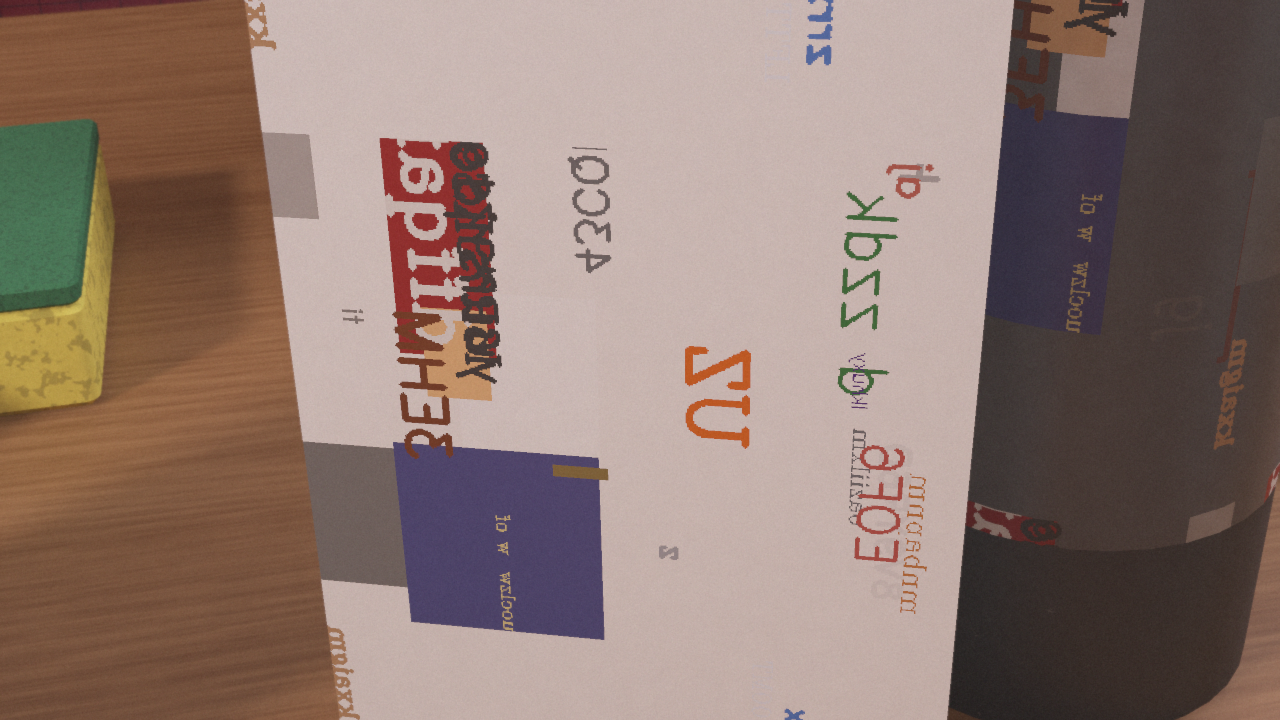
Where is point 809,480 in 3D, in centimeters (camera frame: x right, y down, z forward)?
(2.3, 1.6, 22.8)

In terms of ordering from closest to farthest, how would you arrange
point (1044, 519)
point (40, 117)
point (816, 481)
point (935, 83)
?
point (935, 83) < point (816, 481) < point (1044, 519) < point (40, 117)

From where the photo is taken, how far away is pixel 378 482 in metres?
0.241

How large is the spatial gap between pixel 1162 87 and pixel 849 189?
0.202ft

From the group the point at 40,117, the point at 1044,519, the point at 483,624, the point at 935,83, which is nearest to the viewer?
the point at 935,83

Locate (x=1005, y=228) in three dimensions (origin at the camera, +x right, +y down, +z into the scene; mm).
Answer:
(56, -20, 258)

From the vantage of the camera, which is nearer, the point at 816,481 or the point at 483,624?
the point at 816,481

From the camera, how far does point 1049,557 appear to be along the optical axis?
28.1 centimetres

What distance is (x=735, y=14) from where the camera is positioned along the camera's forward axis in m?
0.199

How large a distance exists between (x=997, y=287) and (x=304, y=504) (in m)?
0.172

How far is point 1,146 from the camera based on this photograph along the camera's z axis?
0.466 meters

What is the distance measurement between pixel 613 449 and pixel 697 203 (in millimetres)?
39

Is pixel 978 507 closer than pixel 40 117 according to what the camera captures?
Yes

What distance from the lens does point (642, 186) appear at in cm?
21.2

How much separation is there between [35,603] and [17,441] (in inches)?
2.65

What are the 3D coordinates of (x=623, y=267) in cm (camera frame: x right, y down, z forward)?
(-0.2, -1.2, 21.8)

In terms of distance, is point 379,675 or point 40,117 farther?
point 40,117

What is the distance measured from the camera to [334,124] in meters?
0.215

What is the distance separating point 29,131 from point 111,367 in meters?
0.094

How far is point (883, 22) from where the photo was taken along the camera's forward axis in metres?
0.196

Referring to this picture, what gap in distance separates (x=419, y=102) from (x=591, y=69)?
23 mm

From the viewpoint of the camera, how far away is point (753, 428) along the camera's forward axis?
22.6 centimetres

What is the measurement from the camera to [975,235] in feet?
0.680
